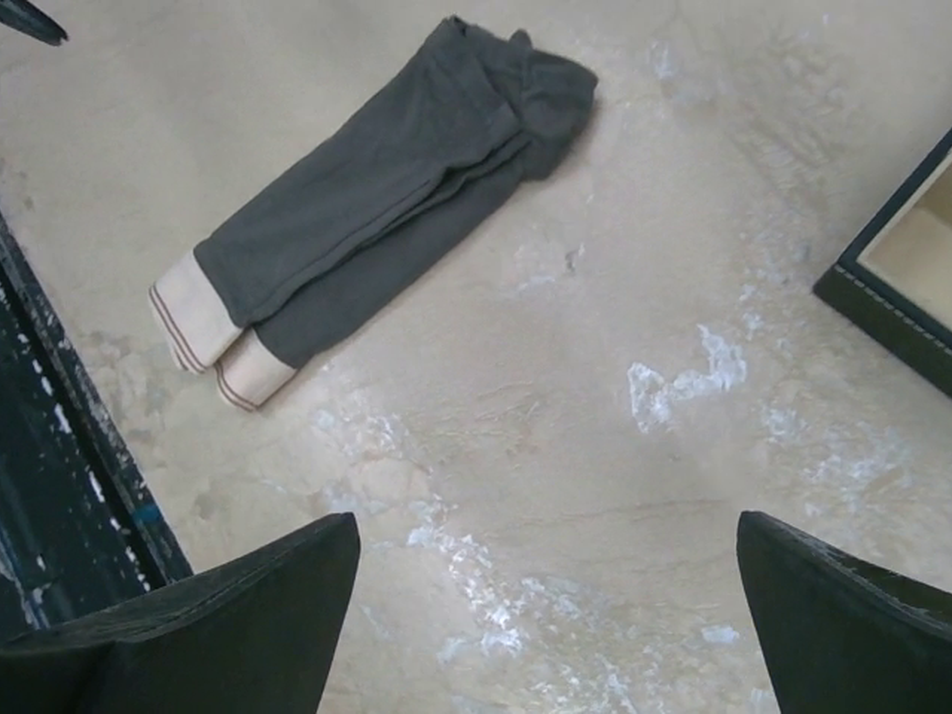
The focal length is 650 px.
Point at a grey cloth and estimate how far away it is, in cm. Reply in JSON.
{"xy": [470, 125], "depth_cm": 33.2}
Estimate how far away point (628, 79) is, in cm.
33.6
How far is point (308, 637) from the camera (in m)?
0.114
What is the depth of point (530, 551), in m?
0.311
